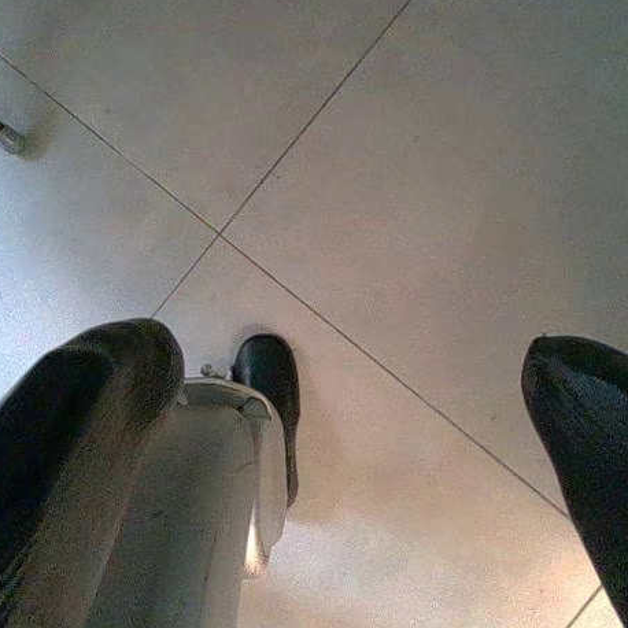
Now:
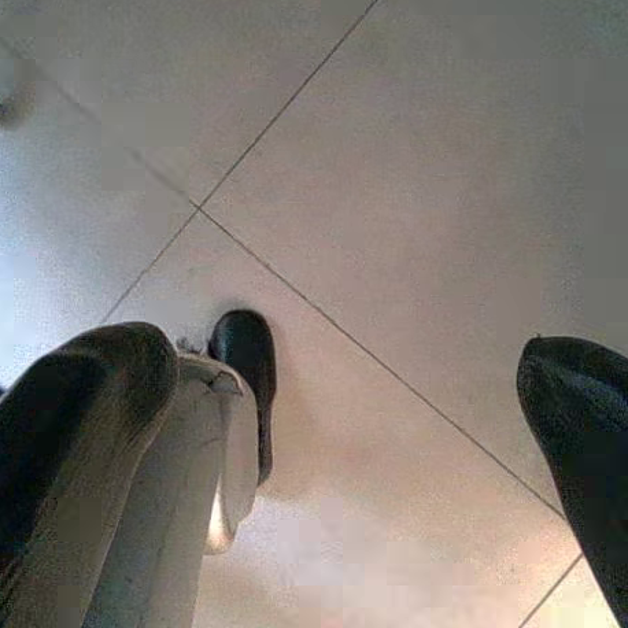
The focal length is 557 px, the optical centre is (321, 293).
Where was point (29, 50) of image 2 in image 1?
[49, 81]
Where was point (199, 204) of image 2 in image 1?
[219, 231]
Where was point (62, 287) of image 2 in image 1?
[85, 315]
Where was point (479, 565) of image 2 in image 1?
[507, 585]
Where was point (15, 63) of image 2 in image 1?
[35, 95]
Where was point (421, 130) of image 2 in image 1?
[439, 151]
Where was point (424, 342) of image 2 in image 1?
[447, 362]
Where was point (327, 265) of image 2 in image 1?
[348, 287]
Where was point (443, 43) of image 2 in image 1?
[459, 63]
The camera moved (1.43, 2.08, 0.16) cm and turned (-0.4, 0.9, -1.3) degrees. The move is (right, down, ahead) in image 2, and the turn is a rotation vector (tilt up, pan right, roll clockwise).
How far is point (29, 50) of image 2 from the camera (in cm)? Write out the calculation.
Match in image 1: (49, 81)
Lens distortion: small
With the camera's turn undone = (49, 81) rotated by (0.4, -0.9, 1.3) degrees = (42, 69)
Disparity in y = 69 - 50 = 19 px
Pixels from centre = 69 - 293 = -224 px
Depth = (focal length * move down - pixels from centre * move ahead) / disparity = (557 * 2.08 - (-224) * 0.16) / 19 = (1158.56 - (-35.84)) / 19 = 1194.4 / 19 = 62.9 cm
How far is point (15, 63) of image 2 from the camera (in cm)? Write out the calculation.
Match in image 1: (35, 95)
Lens distortion: small
With the camera's turn undone = (35, 95) rotated by (0.4, -0.9, 1.3) degrees = (28, 82)
Disparity in y = 82 - 63 = 19 px
Pixels from centre = 82 - 293 = -211 px
Depth = (focal length * move down - pixels from centre * move ahead) / disparity = (557 * 2.08 - (-211) * 0.16) / 19 = (1158.56 - (-33.76)) / 19 = 1192.32 / 19 = 62.8 cm
